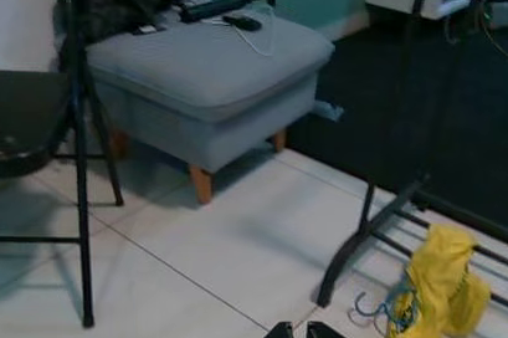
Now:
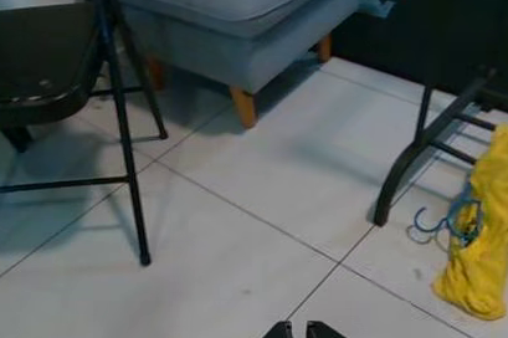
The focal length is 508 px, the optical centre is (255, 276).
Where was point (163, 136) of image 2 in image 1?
[119, 203]
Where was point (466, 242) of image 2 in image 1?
[402, 328]
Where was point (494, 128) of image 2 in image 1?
[429, 226]
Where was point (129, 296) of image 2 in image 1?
out of view
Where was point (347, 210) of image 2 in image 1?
[292, 289]
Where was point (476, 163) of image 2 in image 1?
[412, 255]
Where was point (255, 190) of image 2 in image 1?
[205, 263]
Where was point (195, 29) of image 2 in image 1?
[161, 108]
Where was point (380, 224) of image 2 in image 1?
[323, 305]
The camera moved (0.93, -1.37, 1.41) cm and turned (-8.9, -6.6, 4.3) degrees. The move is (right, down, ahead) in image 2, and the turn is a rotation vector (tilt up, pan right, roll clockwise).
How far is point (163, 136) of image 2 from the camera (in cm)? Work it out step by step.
Match in image 1: (119, 203)
Lens distortion: small
Without the rotation = (119, 203) rotated by (8.9, 6.6, -4.3) degrees = (169, 131)
Parallax in x = 169 - 163 = 6 px, too small to triangulate
Depth by eye ~ 126.7 cm
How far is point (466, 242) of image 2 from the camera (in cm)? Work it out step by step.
Match in image 1: (402, 328)
Lens distortion: small
Without the rotation = (402, 328) rotated by (8.9, 6.6, -4.3) degrees = (468, 236)
Parallax in y = 236 - 242 = -6 px, too small to triangulate
Depth by eye ~ 95.2 cm
